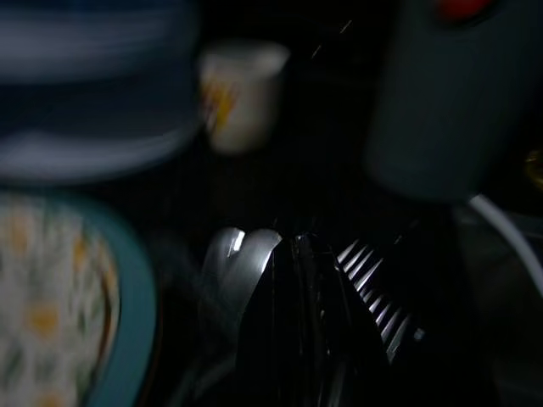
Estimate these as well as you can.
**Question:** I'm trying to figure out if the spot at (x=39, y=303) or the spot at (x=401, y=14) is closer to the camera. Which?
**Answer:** the spot at (x=39, y=303)

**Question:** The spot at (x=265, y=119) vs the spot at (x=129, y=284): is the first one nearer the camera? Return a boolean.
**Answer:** false

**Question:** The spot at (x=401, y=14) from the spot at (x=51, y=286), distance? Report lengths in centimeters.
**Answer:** approx. 29.0cm

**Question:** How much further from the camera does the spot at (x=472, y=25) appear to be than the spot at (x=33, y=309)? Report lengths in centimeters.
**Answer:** approx. 4.9cm

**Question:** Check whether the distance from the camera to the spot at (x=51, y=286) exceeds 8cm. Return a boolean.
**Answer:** true

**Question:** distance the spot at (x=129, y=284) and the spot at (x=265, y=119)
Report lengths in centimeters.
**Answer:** approx. 20.4cm

